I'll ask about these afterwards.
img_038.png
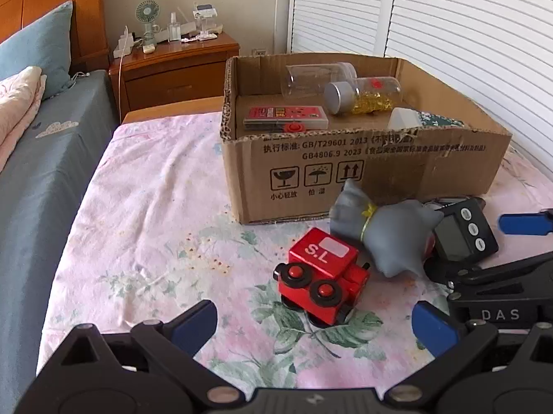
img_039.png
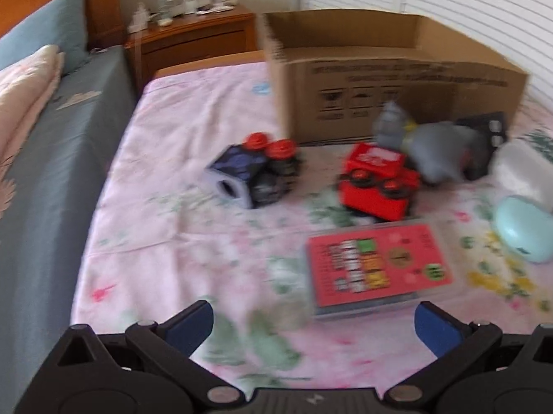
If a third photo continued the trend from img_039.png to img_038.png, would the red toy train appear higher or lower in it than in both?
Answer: lower
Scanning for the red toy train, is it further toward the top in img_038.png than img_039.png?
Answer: no
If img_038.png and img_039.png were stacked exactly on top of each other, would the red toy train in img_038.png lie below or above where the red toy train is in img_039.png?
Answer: below
